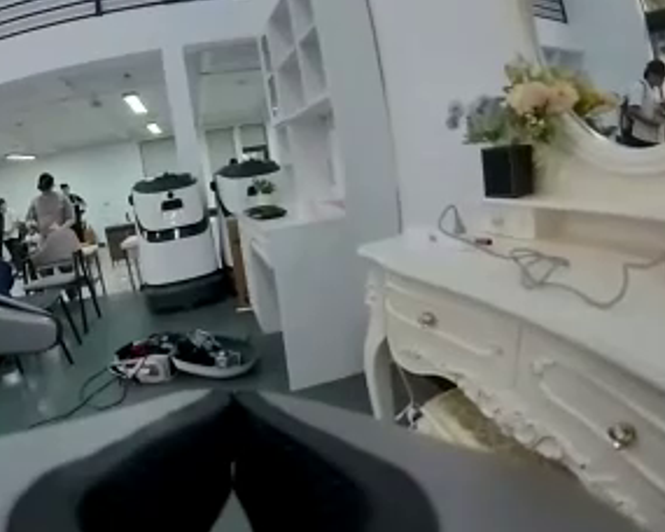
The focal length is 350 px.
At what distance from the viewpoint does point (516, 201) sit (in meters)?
0.821

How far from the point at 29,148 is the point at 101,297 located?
9.844 feet

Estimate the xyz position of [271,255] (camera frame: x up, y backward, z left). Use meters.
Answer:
(0.041, -1.456, 0.248)

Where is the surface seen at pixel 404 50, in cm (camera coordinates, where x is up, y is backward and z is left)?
(81.6, -124.8, -31.7)

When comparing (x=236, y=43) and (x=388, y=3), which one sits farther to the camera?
(x=236, y=43)

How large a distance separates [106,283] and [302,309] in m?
2.965

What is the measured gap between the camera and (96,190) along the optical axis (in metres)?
4.345

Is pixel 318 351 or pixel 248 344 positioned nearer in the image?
pixel 318 351

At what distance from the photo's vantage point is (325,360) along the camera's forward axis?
1698 mm

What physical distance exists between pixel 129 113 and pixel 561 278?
5.132m

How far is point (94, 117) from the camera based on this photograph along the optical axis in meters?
3.836

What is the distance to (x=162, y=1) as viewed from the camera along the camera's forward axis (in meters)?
2.751

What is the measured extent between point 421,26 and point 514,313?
1080 mm

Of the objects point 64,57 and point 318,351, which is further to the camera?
point 64,57

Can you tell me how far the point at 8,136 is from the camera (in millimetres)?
3460

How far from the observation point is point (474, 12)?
893 mm

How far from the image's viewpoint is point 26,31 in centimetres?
223.1
